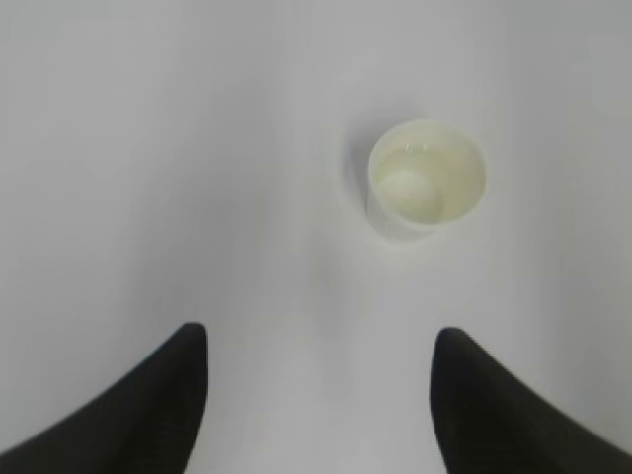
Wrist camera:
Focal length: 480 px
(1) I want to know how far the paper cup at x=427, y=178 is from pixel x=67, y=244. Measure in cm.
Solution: They're about 27.5 centimeters apart.
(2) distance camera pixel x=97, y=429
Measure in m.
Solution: Somewhere near 0.077 meters.
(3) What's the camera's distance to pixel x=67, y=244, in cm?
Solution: The camera is 37.1 centimeters from pixel x=67, y=244.
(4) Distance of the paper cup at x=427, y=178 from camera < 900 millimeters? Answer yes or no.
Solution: yes
